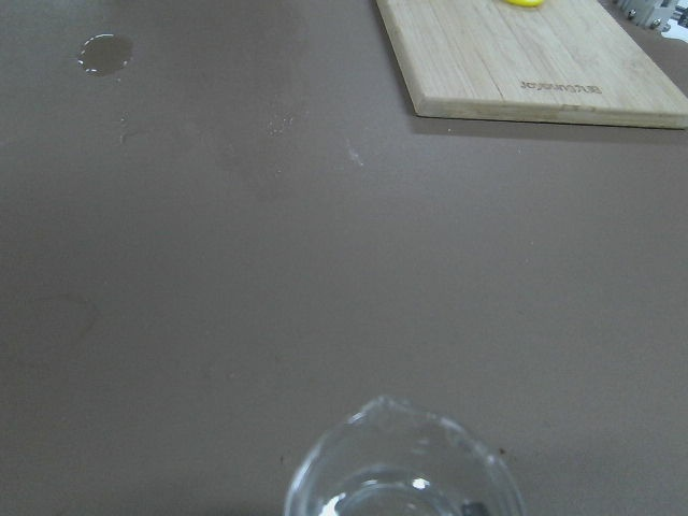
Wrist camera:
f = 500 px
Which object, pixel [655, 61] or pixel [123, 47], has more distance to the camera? pixel [655, 61]
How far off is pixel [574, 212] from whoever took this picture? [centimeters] 33
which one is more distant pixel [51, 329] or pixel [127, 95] pixel [127, 95]
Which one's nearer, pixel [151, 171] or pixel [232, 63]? pixel [151, 171]
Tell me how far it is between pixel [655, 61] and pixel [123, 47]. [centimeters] 48
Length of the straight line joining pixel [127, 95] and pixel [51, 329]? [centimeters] 18
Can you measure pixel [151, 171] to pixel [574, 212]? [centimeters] 27
